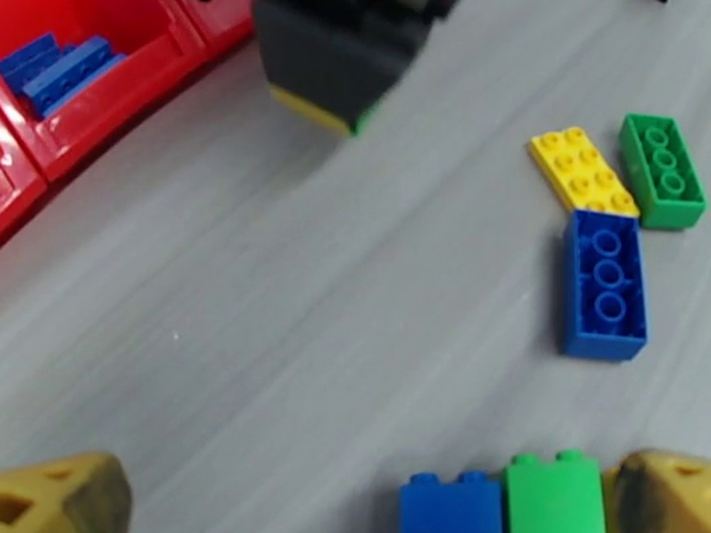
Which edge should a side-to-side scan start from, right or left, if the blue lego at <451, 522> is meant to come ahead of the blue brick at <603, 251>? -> left
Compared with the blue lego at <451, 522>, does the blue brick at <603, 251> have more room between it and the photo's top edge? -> no
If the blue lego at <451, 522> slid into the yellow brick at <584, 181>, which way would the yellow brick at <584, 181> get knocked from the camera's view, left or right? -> right
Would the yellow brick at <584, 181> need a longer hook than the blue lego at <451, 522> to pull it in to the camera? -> yes
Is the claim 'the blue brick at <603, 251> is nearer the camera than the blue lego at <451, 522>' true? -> no
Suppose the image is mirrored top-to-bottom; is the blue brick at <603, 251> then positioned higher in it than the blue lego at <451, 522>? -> no
